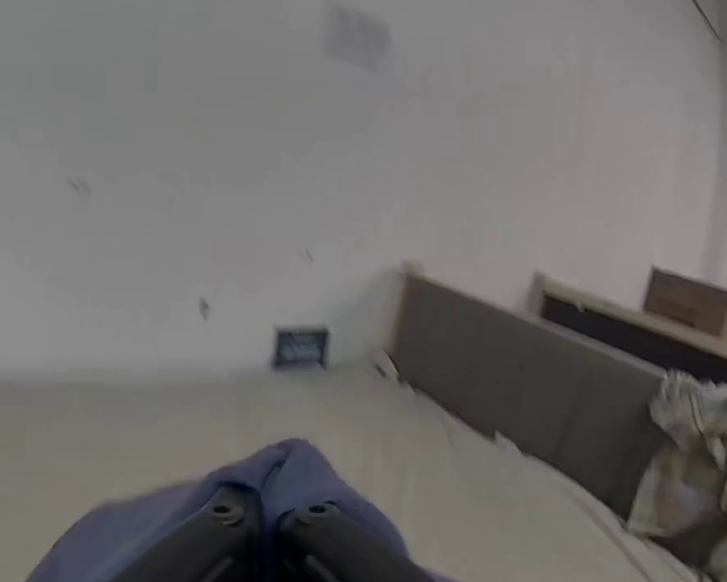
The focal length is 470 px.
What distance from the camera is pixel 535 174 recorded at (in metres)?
1.795

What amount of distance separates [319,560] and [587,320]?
1899 millimetres

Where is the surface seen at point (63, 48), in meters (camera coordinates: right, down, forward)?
(-0.623, -0.535, 0.770)

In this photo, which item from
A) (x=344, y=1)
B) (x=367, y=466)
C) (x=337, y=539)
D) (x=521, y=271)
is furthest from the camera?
(x=521, y=271)

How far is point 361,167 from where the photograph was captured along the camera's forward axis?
1305mm

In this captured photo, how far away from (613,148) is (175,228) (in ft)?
7.082

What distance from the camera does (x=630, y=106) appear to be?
2.211 metres

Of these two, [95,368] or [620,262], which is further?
[620,262]

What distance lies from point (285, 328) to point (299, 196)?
368mm

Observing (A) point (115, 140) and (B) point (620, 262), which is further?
(B) point (620, 262)

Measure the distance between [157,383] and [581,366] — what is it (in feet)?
3.134

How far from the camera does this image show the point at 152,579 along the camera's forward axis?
2.49 inches

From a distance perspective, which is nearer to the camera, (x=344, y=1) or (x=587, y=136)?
(x=344, y=1)

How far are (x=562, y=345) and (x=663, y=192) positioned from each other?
8.068 ft

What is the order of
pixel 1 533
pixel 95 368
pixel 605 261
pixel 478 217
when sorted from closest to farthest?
pixel 1 533 < pixel 95 368 < pixel 478 217 < pixel 605 261

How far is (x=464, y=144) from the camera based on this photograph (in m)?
1.527

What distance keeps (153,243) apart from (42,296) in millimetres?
294

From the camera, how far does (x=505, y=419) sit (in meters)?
1.035

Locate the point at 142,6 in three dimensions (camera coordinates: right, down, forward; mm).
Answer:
(-473, -656, 846)

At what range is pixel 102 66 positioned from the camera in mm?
835

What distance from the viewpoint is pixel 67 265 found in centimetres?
89.8

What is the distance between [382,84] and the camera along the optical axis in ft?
4.203

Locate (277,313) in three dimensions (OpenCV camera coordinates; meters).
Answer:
(-0.233, 0.064, 1.263)
